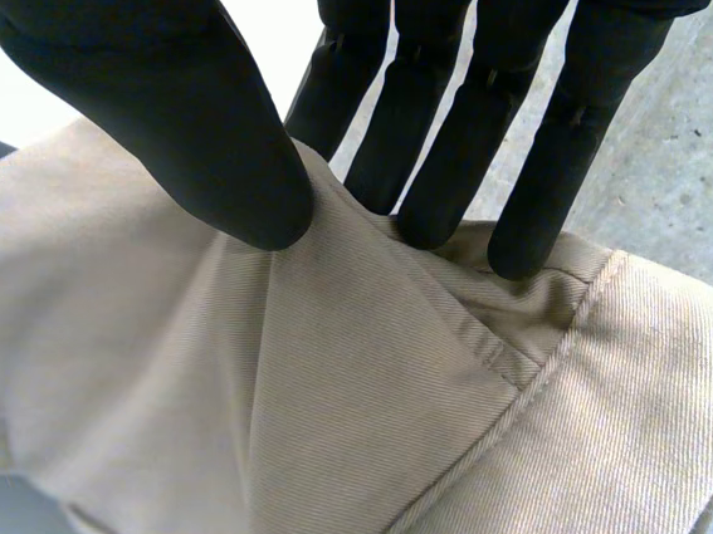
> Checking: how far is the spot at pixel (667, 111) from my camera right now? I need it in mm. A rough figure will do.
602
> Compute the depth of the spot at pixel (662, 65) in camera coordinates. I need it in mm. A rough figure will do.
604
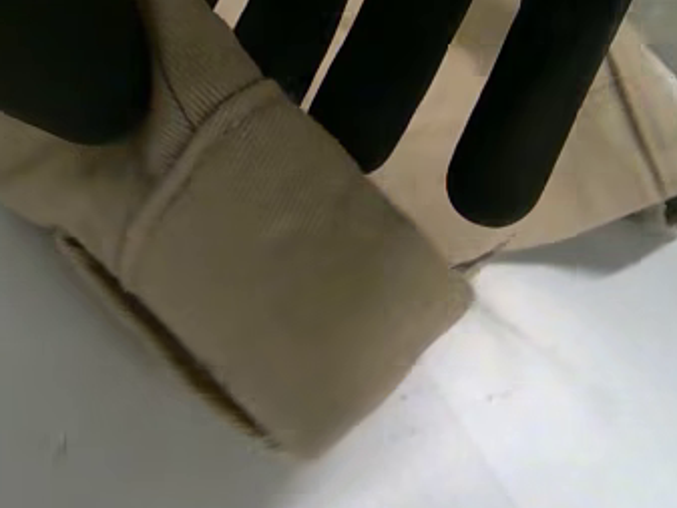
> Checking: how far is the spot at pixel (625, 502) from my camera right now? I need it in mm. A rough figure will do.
257
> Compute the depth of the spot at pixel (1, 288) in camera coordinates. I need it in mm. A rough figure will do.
165
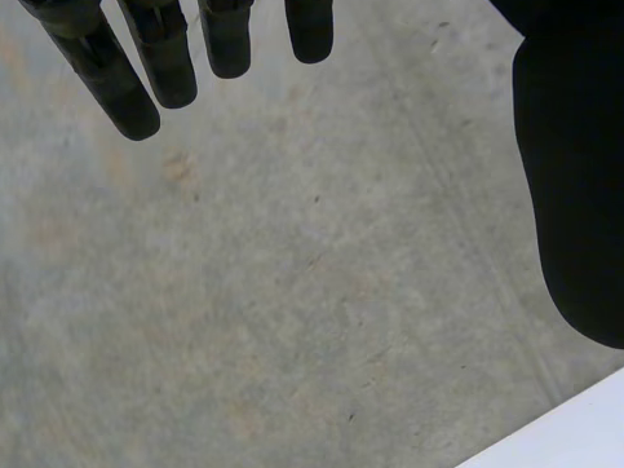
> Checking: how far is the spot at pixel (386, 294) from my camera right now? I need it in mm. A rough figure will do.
529
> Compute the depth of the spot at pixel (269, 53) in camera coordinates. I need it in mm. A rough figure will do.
538
